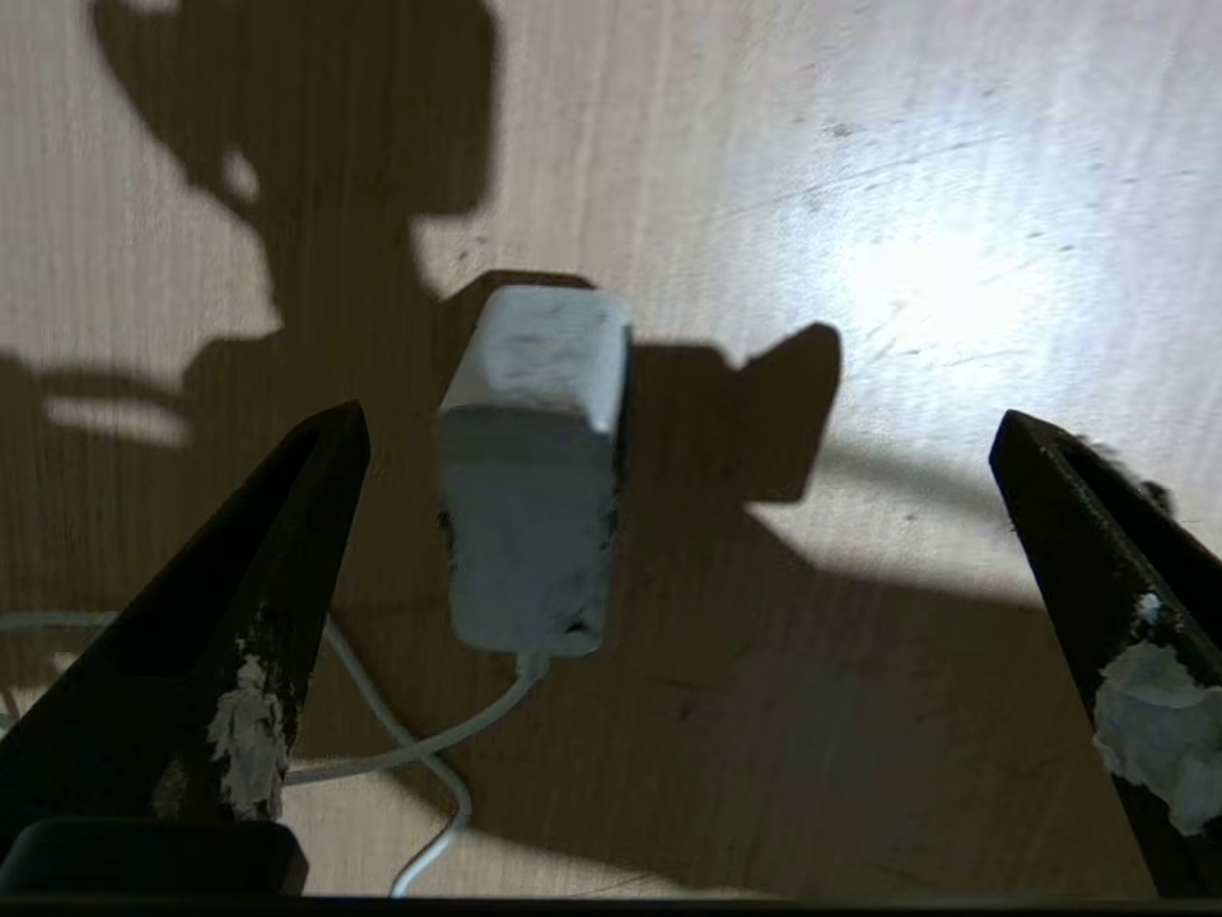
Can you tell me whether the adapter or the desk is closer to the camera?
The adapter
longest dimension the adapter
Around 2.8 inches
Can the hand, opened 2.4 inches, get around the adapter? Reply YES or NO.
YES
